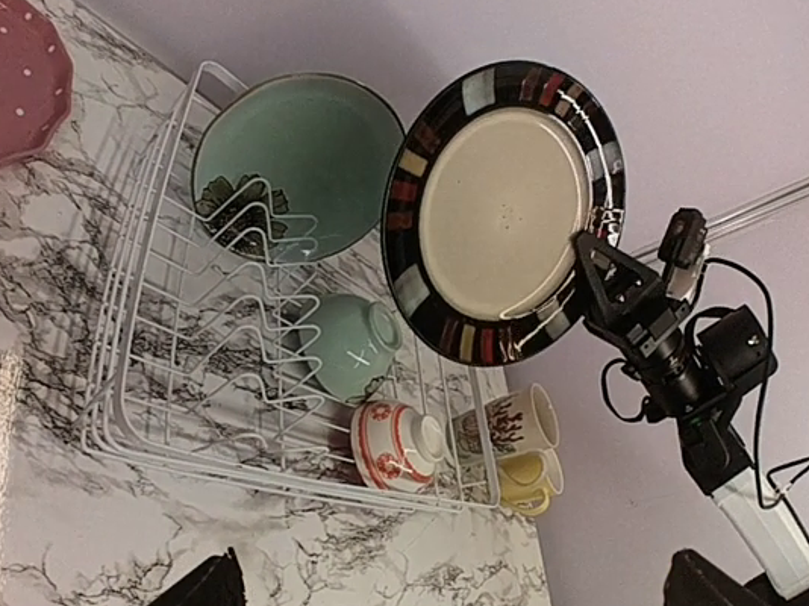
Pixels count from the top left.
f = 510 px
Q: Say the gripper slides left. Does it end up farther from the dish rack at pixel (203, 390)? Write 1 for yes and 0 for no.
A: 0
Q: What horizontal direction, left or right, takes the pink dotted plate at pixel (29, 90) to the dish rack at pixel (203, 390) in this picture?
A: right
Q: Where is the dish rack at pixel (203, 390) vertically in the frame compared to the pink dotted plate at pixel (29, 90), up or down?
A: down
